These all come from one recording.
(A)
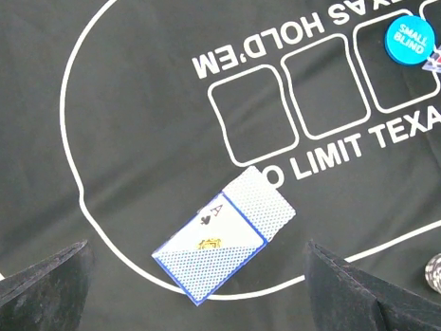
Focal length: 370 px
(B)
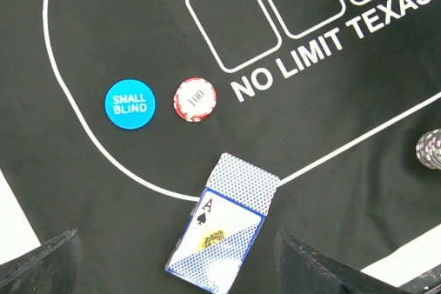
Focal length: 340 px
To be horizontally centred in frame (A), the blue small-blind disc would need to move left.
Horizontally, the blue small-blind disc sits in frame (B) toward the left.
